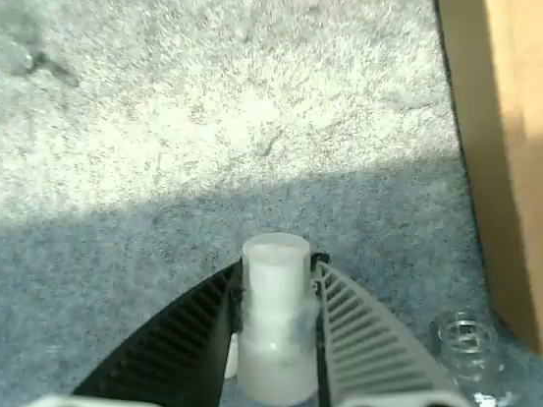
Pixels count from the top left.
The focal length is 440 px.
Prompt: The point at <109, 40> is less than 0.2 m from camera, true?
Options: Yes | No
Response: Yes

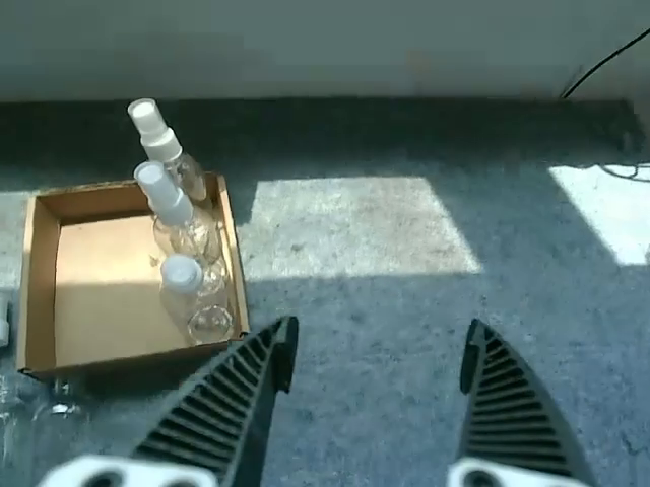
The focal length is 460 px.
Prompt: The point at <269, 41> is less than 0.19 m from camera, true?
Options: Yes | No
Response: No

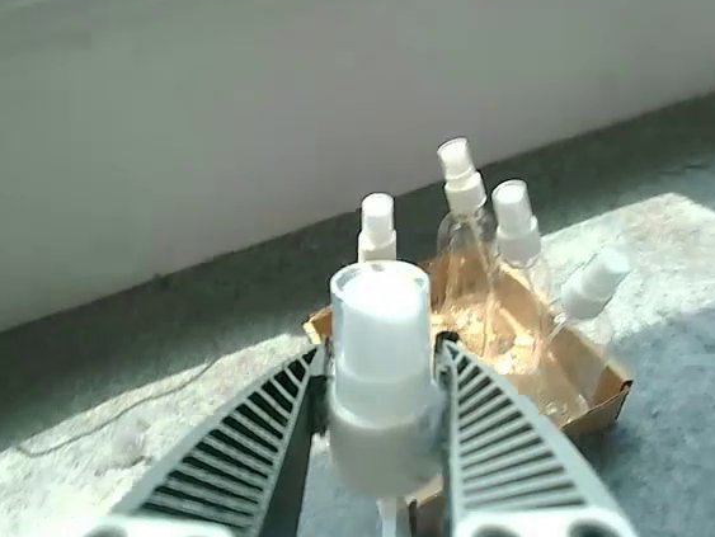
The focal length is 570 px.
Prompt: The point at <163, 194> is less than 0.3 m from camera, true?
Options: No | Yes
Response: No

